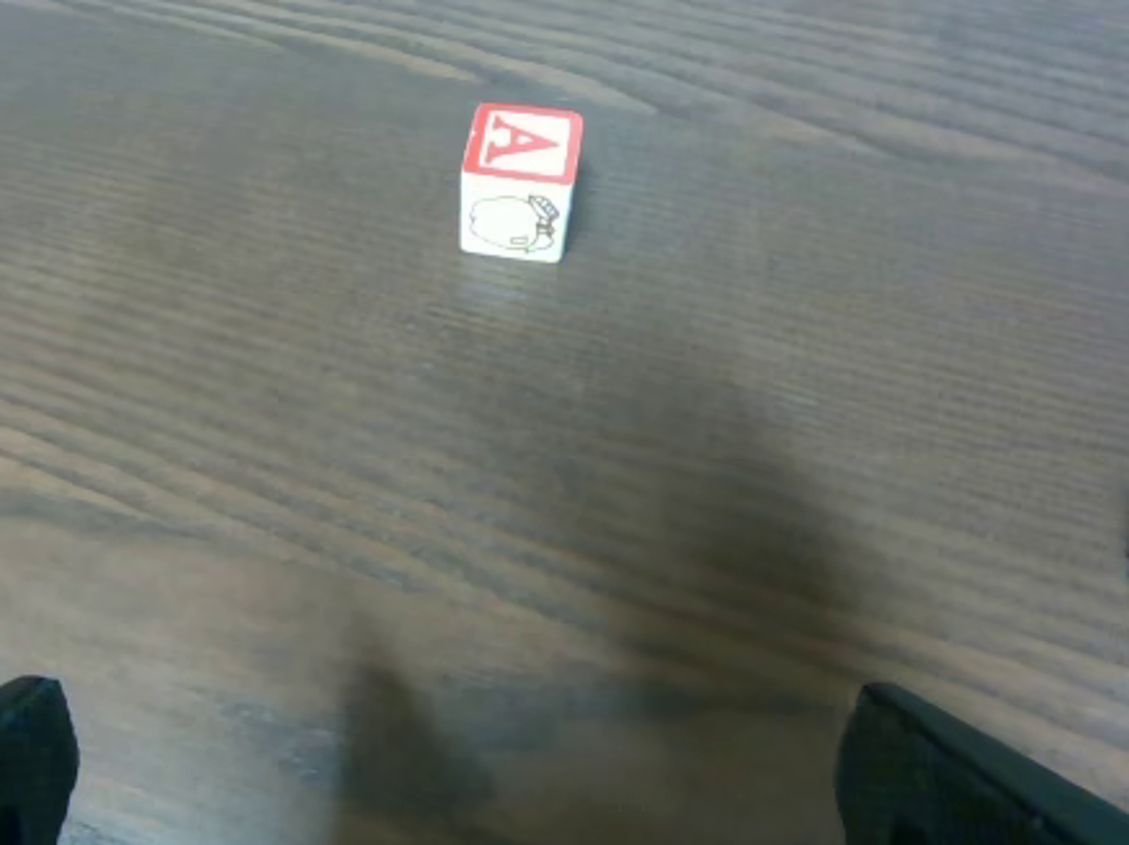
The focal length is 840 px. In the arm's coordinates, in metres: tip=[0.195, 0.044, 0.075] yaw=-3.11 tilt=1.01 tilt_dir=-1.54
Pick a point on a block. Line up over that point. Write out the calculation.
Block: at (521, 166)
Where the gripper would land: (446, 821)
Error right in the image ~ 0.019 m
Error up in the image ~ 0.157 m
Image right, in the arm's axes = (cos(yaw), sin(yaw)) = (cos(-3.11), sin(-3.11)) = (-1.000, -0.032)
Image up, in the arm's axes = (-sin(yaw), cos(yaw)) = (0.032, -1.000)
Move = error right * image right + error up * image up = 0.019 * (-1.000, -0.032) + 0.157 * (0.032, -1.000) = (-0.014, -0.158) m
New position = tip + move = (0.195, 0.044) + (-0.014, -0.158) = (0.181, -0.114) m
Length of the move = sqrt((-0.014)**2 + (-0.158)**2) = 0.159 m
Already lined up (within 0.02 m)? 0.159 >= 0.02, so no
